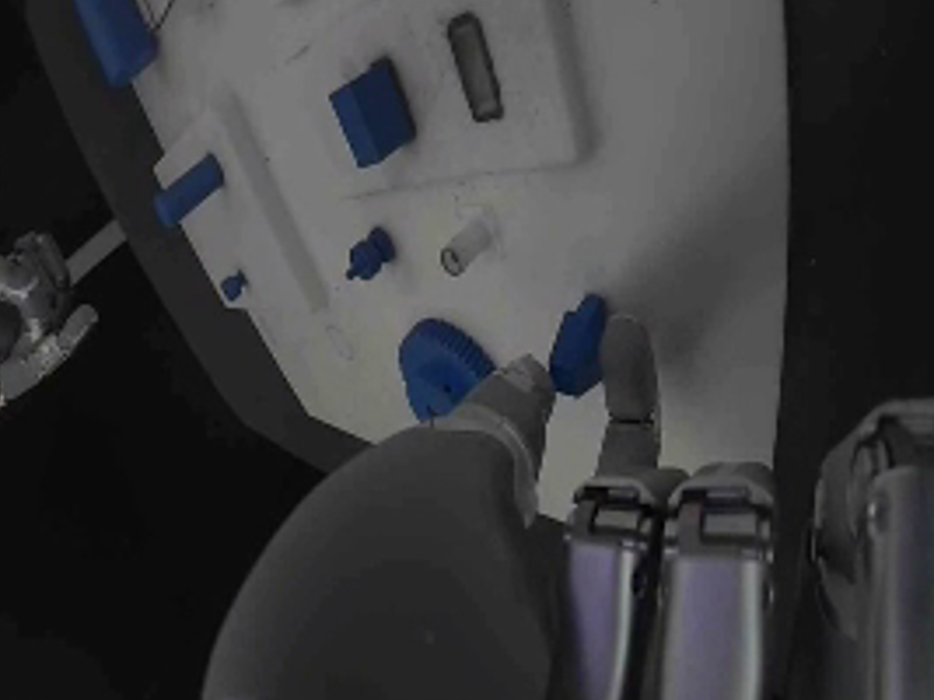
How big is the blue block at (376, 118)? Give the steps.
Physical size ~ 2.0 cm
Opposite edges: (359, 77), (390, 151)
Size in pixels = sqrt((390 - 359)**2 + (151 - 77)**2) = 80 px
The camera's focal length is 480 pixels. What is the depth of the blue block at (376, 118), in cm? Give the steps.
Distance = focal length * physical size / size in pixels = 480 * 2.0 / 80 = 12.0 cm
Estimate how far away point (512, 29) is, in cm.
10.1
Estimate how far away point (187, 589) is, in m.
1.095
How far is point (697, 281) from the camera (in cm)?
12.6
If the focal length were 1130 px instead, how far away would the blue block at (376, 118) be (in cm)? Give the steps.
Distance = focal length * physical size / size in pixels = 1130 * 2.0 / 80 = 28.2 cm
